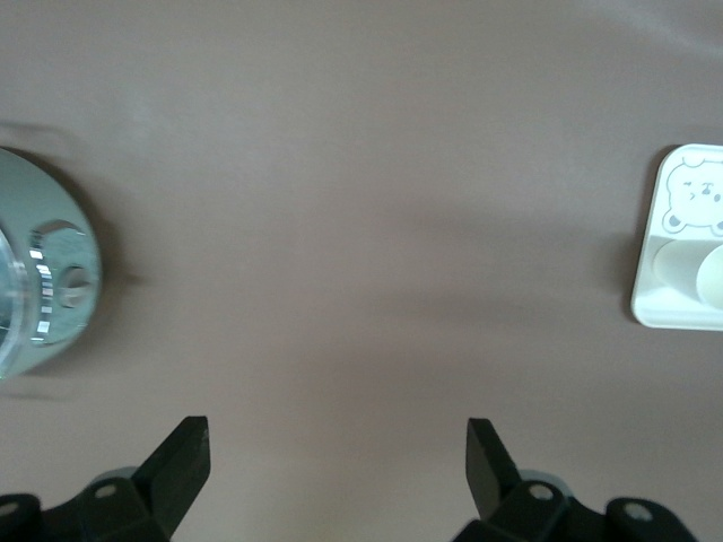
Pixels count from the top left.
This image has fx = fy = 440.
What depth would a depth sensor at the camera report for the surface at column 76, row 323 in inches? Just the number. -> 17.6
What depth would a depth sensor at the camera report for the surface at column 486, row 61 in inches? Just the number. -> 18.7
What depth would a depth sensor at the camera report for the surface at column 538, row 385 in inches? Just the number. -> 22.1
